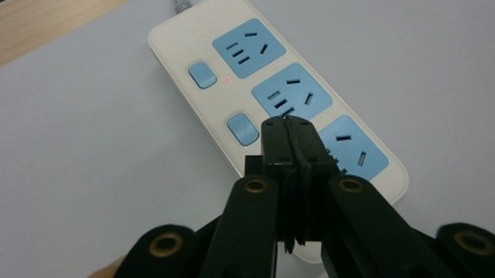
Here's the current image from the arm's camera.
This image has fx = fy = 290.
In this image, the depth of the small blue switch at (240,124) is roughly 6.1 in.
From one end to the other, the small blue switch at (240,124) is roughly 0.7 in.
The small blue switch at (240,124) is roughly 0.5 in across.
